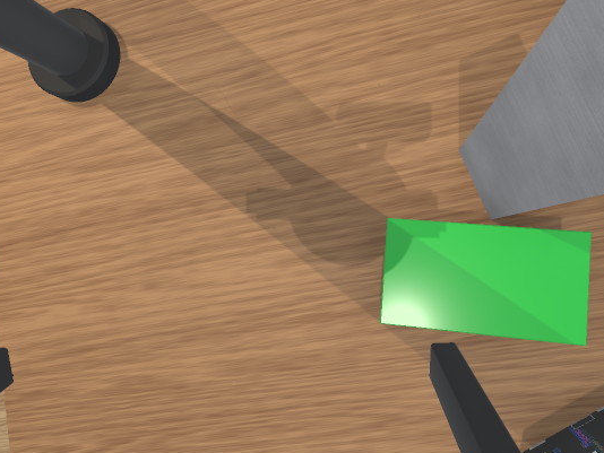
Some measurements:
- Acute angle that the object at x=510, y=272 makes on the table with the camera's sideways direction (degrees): 5 deg
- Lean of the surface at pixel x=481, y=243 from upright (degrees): 90 deg
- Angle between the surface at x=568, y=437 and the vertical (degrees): 0 deg
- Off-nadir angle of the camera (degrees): 13 deg
